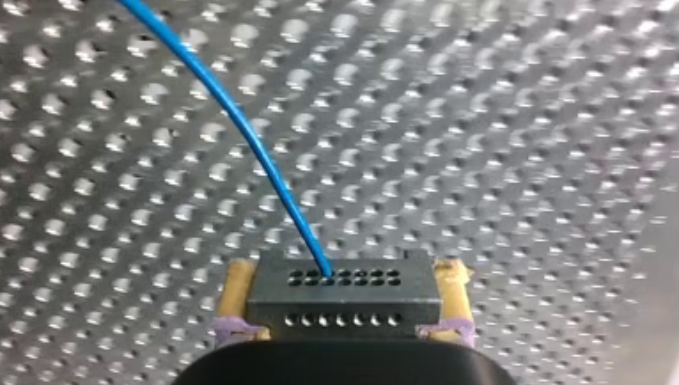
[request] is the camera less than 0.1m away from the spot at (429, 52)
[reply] no
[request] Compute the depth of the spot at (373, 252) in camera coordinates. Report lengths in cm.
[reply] about 28.0cm
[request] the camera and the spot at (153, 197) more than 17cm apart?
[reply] yes
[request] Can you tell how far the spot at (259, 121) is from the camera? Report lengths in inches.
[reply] about 9.1in
